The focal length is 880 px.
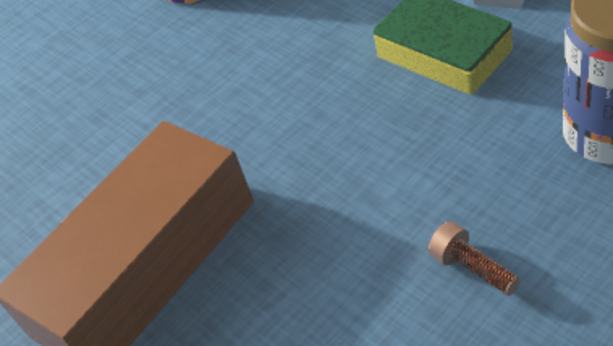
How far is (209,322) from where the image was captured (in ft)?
2.150

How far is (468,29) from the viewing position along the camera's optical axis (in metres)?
0.757

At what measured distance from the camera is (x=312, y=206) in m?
0.708

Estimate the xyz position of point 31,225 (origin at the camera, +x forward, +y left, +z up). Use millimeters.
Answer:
(755, 231, -44)

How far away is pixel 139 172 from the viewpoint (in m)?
0.680

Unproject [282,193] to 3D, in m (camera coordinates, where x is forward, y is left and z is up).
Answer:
(0.723, 0.020, -0.017)

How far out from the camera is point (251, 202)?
719 millimetres

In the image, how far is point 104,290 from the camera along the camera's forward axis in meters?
0.613

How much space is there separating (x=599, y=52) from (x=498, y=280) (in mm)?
173

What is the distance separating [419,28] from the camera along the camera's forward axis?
77.1 centimetres

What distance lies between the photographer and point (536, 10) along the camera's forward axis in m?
0.807

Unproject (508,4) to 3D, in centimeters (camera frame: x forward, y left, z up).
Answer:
(81.2, -19.0, 15.9)

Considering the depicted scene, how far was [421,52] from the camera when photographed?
75.6 cm
